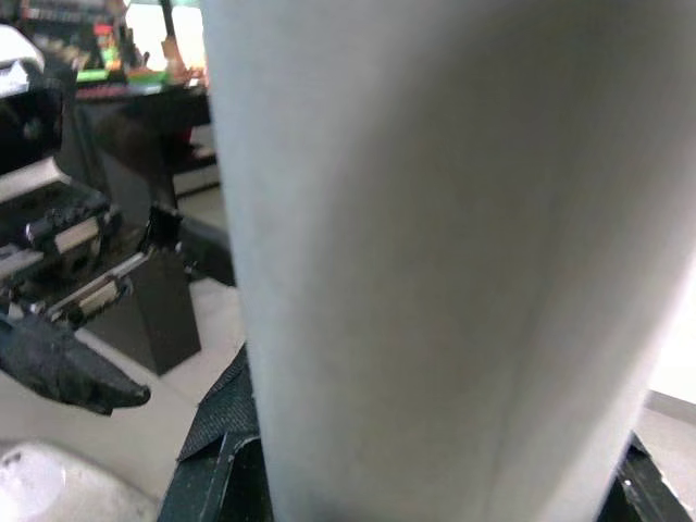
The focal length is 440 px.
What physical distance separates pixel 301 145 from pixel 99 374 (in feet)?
0.430

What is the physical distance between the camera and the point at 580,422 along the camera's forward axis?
7.0cm

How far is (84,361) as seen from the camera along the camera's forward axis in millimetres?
152

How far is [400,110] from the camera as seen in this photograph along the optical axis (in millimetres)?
54

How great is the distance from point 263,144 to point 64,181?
0.188 metres

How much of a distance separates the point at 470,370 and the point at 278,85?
0.046 m

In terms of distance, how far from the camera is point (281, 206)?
2.31 inches

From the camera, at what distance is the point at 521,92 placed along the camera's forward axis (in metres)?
0.050

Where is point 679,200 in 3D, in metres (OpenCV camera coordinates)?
(0.046, -0.008, 0.061)

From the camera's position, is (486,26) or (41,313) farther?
(41,313)

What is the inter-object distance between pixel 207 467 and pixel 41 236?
0.169m

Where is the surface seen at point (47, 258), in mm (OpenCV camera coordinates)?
(-130, 1, 191)

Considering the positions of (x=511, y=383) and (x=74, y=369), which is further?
(x=74, y=369)

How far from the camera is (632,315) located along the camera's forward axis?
0.061m

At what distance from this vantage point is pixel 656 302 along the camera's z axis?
0.201ft

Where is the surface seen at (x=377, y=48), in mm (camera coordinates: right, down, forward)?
(4, -26, 55)

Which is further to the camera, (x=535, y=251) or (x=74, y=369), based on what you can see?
(x=74, y=369)

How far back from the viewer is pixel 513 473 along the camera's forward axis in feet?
0.268

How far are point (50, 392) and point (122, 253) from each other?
78 millimetres

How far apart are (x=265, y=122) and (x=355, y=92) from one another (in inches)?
0.54

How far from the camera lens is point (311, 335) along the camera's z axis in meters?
0.065
